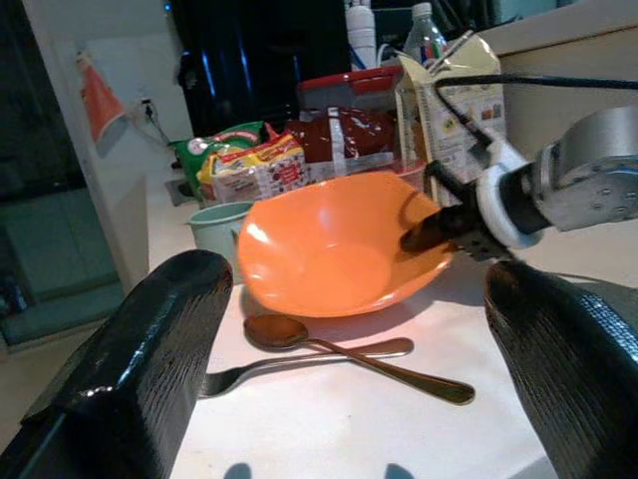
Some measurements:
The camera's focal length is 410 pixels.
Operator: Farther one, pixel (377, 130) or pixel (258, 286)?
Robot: Between pixel (377, 130) and pixel (258, 286), the more distant from the lens is pixel (377, 130).
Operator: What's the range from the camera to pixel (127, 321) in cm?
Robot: Along the camera's viewing axis, pixel (127, 321) is 6.6 centimetres out.
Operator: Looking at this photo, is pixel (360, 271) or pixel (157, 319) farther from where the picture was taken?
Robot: Of the pair pixel (360, 271) and pixel (157, 319), the one farther out is pixel (360, 271).
